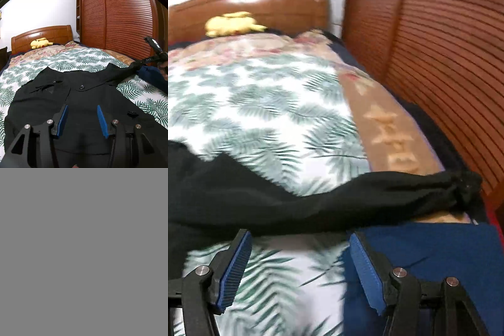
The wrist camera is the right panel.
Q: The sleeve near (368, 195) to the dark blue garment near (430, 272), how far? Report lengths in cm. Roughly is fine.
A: 11 cm
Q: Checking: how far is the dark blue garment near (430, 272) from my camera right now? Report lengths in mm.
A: 135 mm
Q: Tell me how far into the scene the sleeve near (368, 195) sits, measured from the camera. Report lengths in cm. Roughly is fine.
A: 21 cm
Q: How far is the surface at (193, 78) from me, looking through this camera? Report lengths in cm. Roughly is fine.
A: 57 cm
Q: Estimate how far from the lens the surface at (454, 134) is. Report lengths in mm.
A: 441 mm
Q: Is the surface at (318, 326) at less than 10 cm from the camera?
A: no
